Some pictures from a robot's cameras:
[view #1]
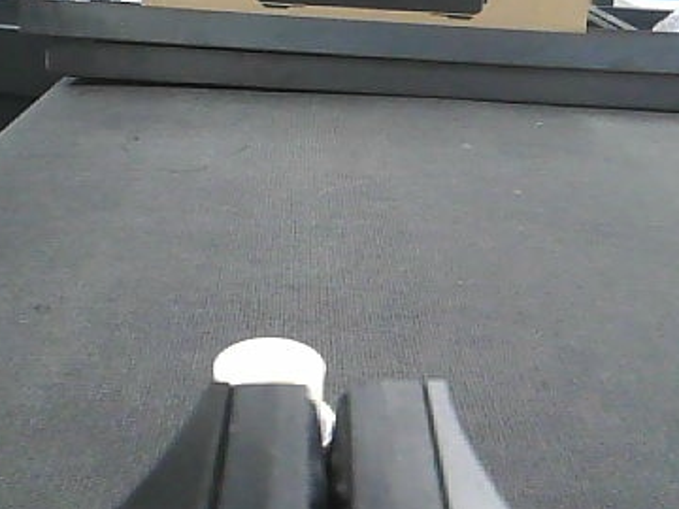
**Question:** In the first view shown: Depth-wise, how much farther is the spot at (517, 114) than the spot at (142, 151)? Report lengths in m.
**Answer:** 0.166

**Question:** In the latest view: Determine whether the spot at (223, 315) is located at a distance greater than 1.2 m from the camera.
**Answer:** no

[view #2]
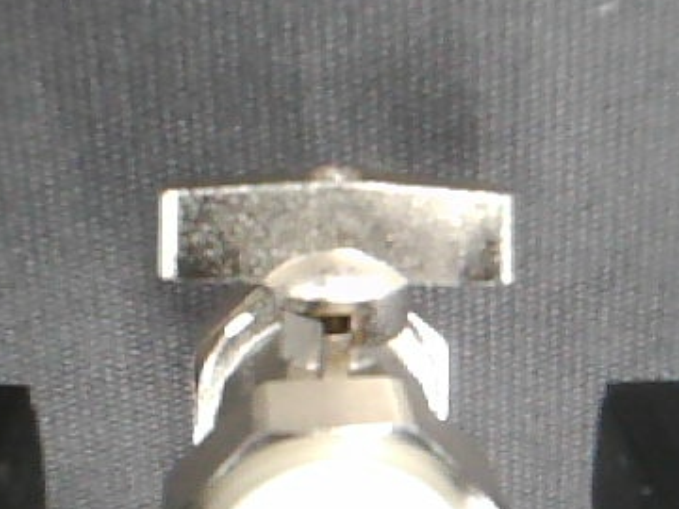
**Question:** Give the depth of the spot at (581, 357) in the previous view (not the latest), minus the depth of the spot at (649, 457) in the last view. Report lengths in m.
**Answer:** 0.382

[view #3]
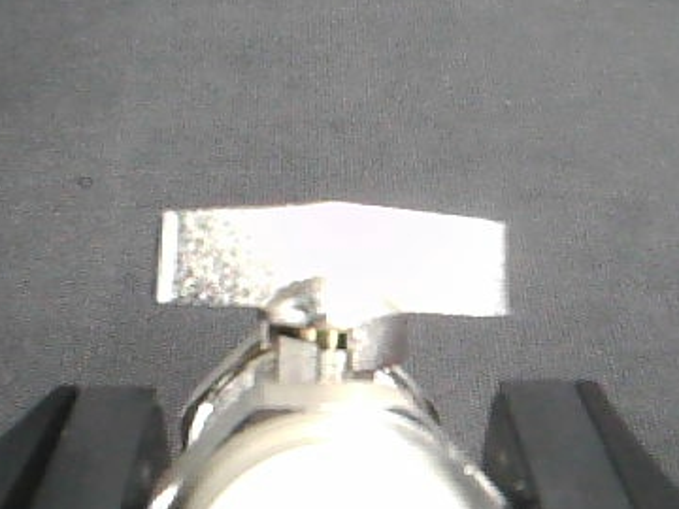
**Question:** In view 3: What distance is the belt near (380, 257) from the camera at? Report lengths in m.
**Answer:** 0.146

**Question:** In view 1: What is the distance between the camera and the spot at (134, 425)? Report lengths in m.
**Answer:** 0.401

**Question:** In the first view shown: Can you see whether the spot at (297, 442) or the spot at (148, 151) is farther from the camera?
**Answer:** spot at (148, 151)

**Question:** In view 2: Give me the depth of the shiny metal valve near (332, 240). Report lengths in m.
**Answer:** 0.124

